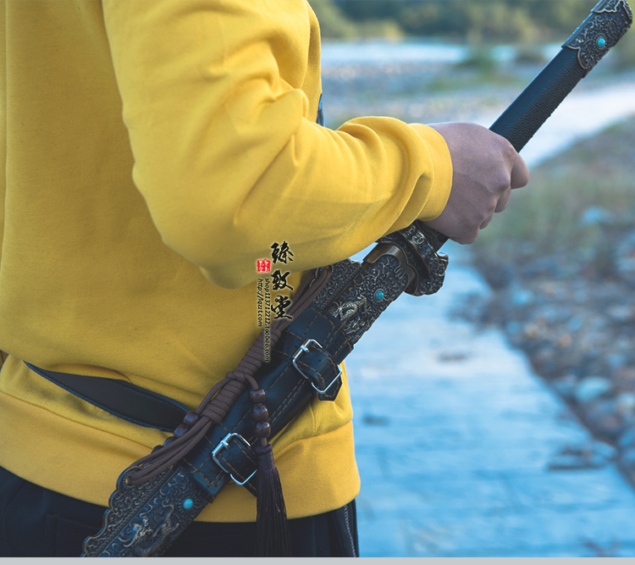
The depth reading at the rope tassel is 101.0 centimeters.
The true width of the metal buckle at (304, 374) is 3.5 centimeters.
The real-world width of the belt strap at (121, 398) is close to 3.4 centimeters.
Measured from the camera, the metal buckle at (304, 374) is 106.0 centimeters away.
